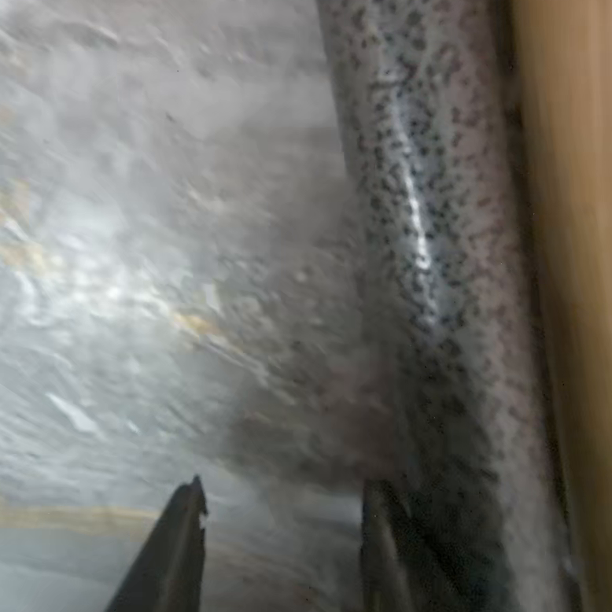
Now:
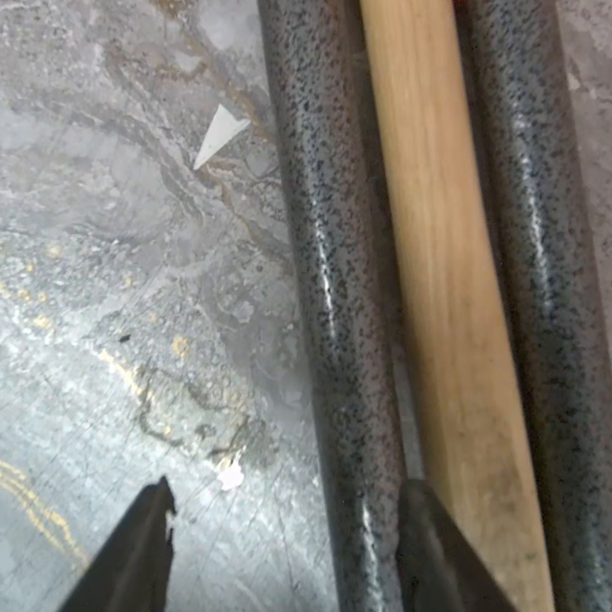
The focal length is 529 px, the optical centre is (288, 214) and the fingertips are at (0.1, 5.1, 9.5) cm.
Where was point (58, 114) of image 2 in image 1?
[272, 65]
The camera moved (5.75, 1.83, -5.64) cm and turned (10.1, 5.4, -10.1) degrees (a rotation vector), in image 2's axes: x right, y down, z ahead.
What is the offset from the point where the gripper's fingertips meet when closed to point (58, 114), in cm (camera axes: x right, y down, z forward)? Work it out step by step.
In image 1: (272, 65)
Lens distortion: small
With the camera's turn undone = (272, 65) rotated by (-10.1, -5.4, 10.1) degrees = (241, 156)
Parallax in x = 241 − 58 = 183 px
Pixels from centre = 241 − 288 = -47 px
Depth = (focal length × move right − pixels from centre × move ahead) / parallax = (529 × 5.75 − (-47) × (-5.64)) / 183 = (3041.75 − 265.08) / 183 = 2776.67 / 183 = 15.2 cm
Right of the camera ≈ -6.6 cm
Down from the camera ≈ -2.7 cm
Offset = (right, down, depth) − fingertips = (-6.6, -2.7, 15.2) − (0.1, 5.1, 9.5) = (-6.7, -7.8, 5.7) cm
If I closed now, would that point be between the fingertips? no
